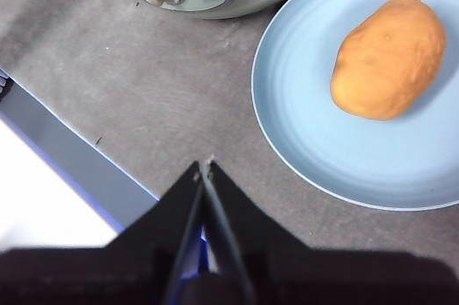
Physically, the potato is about 87 millimeters in length.
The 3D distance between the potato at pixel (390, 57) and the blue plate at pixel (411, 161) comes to 77 millimeters.
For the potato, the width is 60 millimeters.
